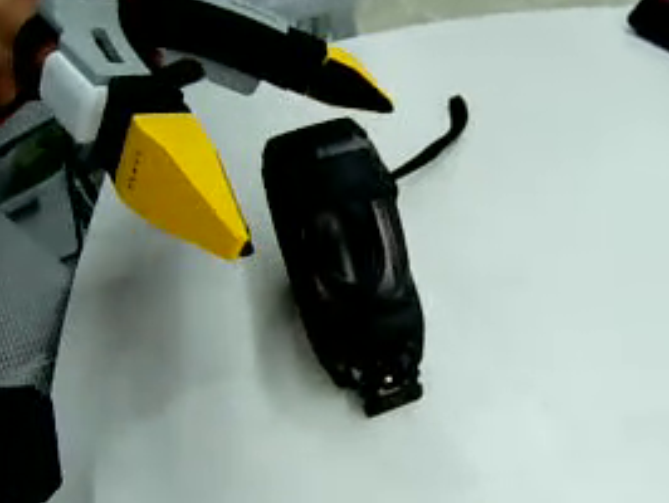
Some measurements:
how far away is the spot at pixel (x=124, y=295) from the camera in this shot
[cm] 28.4
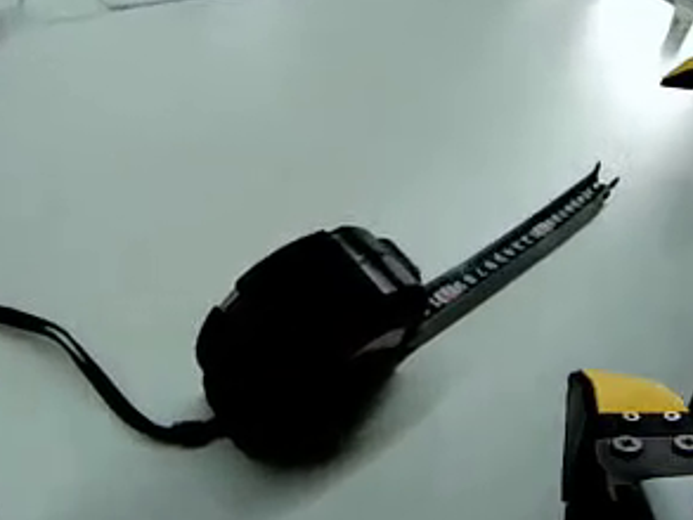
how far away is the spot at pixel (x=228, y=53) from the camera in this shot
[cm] 40.3
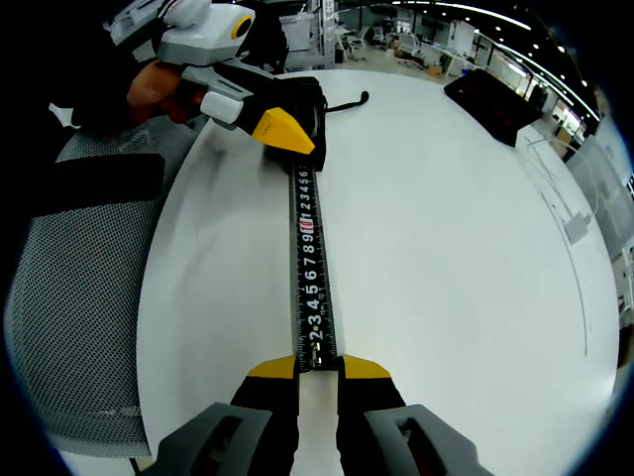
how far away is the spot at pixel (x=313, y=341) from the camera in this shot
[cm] 10.9
